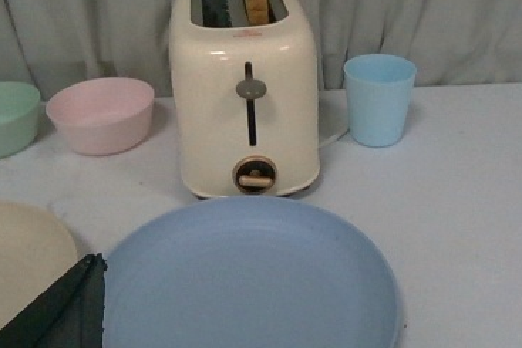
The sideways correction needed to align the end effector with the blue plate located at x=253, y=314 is 1.9 cm to the left.
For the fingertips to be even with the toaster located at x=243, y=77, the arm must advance 34.1 cm.
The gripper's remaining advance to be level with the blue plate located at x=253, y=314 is 21.5 cm.
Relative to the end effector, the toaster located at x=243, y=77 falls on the left.
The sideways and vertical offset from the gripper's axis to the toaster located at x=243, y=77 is 2.8 cm to the left and 12.2 cm down.
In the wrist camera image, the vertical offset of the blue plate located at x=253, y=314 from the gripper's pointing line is 25.5 cm down.
